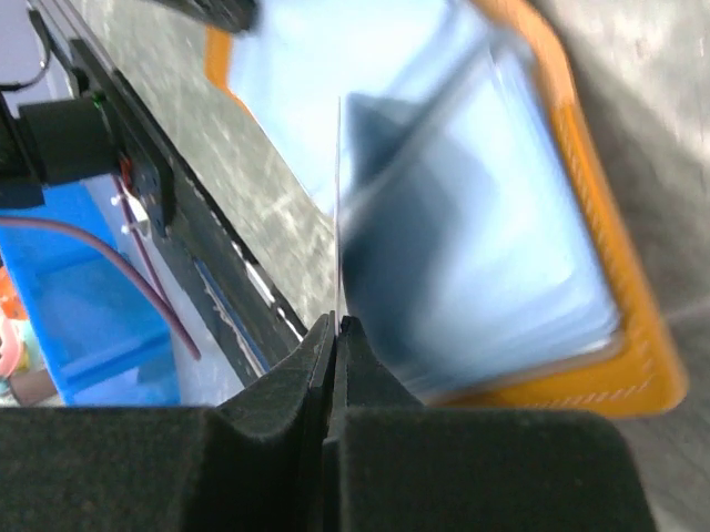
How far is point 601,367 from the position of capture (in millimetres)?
103

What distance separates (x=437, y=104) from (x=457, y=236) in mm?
32

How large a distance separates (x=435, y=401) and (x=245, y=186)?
0.510 ft

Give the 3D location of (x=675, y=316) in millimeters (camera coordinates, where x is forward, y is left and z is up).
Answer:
(99, -66, -10)

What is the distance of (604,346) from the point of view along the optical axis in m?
0.10

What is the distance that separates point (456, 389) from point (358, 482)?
112 mm

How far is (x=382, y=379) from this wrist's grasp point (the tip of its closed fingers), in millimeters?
59

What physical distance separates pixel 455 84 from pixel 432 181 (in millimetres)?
24

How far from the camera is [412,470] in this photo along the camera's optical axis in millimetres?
30

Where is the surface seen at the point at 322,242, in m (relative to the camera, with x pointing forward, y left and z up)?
(0.204, 0.014, 0.010)

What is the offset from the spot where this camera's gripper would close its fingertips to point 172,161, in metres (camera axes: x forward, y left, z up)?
(0.176, 0.119, 0.089)

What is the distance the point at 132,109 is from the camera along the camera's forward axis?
35.9 cm

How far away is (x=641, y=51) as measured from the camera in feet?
0.29

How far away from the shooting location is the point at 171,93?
0.29 m

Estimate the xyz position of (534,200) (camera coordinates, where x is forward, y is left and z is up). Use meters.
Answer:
(0.103, -0.038, 0.014)

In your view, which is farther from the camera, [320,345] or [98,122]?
[98,122]

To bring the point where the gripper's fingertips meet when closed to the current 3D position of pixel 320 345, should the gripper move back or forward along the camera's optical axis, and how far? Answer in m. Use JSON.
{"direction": "back", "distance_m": 0.037}

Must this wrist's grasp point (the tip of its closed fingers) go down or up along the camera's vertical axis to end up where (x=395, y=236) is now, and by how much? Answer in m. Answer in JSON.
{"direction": "up", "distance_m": 0.026}

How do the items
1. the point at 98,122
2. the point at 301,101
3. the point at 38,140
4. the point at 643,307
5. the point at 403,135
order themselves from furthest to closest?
the point at 98,122 → the point at 38,140 → the point at 301,101 → the point at 403,135 → the point at 643,307

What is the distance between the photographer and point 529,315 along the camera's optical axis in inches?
4.34

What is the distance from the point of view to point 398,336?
0.14m

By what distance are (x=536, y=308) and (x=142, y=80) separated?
0.32m

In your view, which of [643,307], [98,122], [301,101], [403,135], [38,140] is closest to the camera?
[643,307]

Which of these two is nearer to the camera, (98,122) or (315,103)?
(315,103)

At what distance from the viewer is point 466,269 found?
0.396 ft

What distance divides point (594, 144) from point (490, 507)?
0.09 metres

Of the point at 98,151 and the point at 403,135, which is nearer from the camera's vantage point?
the point at 403,135
